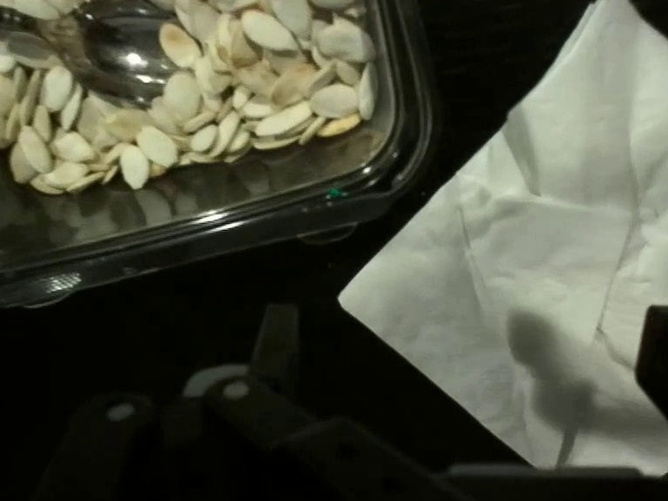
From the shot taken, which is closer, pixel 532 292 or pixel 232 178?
pixel 232 178

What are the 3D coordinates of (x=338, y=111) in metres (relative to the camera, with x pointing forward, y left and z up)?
(0.218, -0.001, 0.047)

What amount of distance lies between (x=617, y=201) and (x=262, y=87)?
0.449 feet

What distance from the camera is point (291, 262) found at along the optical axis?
0.274m

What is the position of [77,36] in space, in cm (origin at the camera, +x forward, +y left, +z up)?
(22.3, 8.8, 7.4)

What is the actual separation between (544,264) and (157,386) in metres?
0.188

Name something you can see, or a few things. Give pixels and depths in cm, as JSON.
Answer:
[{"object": "spoon", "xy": [122, 56], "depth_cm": 22.6}]

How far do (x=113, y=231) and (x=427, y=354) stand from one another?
14.3cm

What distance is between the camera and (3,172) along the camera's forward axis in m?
0.248

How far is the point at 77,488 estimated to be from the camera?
9.0 cm

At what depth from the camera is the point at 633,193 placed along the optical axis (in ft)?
0.777

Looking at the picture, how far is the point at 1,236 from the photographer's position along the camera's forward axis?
0.230 metres

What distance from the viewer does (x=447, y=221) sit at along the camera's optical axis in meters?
0.256

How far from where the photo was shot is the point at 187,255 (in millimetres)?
208

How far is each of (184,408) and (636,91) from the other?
0.189m

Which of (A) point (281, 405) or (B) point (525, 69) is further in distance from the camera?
(B) point (525, 69)

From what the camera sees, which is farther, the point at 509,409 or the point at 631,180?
the point at 509,409

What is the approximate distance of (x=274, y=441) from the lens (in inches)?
3.74
